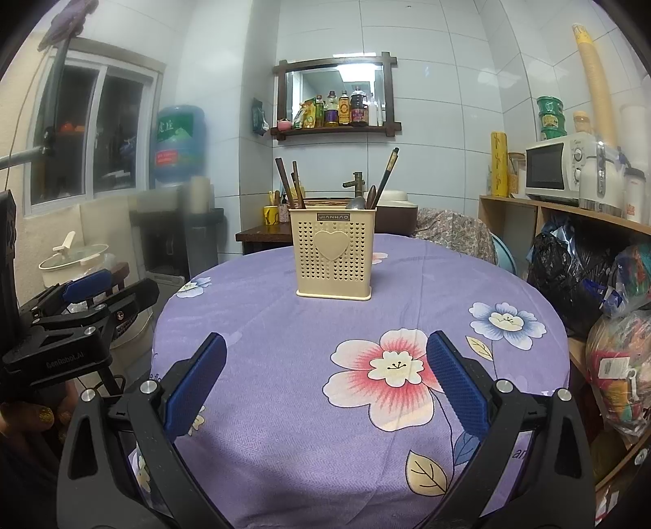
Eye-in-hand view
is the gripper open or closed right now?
the gripper is open, with its two jaws spread wide apart.
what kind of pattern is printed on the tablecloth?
it has a floral print with flowers and leaves.
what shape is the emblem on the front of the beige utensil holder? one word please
heart
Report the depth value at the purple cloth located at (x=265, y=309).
about 393 millimeters
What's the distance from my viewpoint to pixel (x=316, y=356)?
about 280 millimeters
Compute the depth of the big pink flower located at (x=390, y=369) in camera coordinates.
about 251 millimeters
